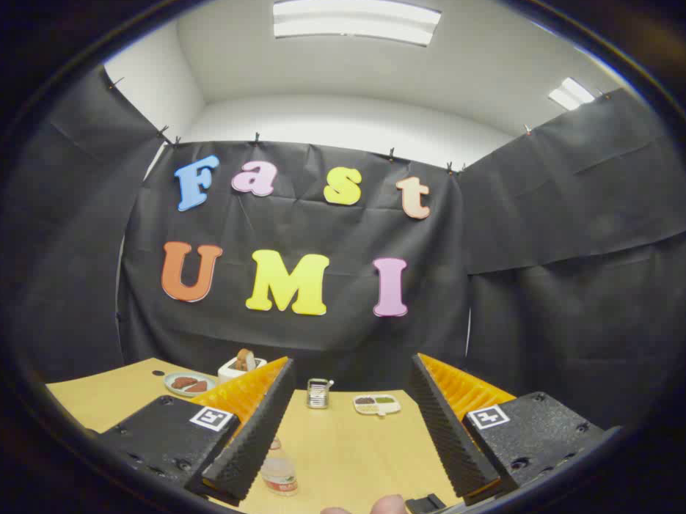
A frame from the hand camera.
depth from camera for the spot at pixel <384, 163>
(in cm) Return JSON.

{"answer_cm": 136.0}

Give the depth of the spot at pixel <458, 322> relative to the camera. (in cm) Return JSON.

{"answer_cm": 104.0}

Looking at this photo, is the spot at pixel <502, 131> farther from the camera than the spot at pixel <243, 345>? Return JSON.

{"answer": true}

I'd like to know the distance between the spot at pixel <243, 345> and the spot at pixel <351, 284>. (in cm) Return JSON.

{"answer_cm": 56.2}

